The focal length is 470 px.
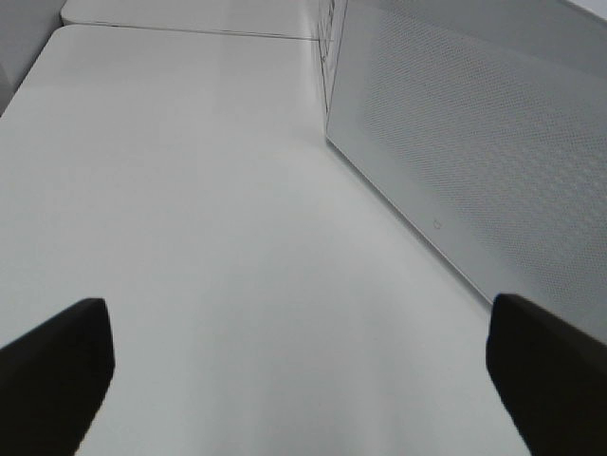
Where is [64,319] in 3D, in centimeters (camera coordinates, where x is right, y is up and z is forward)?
(-5.1, -2.4, 10.2)

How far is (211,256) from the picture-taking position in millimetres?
417

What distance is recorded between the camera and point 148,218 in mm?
441

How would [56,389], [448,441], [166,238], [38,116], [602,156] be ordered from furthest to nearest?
1. [38,116]
2. [166,238]
3. [448,441]
4. [602,156]
5. [56,389]

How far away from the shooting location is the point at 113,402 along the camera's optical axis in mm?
328

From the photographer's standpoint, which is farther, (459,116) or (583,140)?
(459,116)

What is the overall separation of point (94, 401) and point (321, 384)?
26.0cm

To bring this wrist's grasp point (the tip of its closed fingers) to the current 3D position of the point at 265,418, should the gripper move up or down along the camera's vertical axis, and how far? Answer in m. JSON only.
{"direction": "down", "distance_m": 0.115}

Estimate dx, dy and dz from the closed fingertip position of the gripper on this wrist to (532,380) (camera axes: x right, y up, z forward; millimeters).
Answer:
(50, -6, -18)

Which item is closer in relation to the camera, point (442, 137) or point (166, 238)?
point (442, 137)

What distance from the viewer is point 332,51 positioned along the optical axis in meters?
0.491

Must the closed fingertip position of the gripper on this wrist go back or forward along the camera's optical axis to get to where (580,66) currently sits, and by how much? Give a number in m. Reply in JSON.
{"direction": "forward", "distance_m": 0.145}

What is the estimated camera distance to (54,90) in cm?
55.7

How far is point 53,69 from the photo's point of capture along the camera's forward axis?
58.4 cm

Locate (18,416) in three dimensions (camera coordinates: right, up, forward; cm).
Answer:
(-5.0, -3.7, 8.3)

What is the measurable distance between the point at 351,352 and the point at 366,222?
136 millimetres

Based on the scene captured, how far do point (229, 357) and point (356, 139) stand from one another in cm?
24.7

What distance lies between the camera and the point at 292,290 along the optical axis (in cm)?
40.1

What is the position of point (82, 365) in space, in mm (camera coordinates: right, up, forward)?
(-49, -35, 105)

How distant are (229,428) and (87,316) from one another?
0.250 m

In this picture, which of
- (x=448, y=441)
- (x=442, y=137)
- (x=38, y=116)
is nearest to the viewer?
(x=448, y=441)

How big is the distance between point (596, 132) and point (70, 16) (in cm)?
67.1

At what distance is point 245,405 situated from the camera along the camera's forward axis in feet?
1.095

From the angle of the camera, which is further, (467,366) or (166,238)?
(166,238)

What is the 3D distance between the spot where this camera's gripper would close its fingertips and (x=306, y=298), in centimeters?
27.9

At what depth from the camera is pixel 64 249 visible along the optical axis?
16.17 inches

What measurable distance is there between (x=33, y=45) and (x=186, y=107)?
0.224m
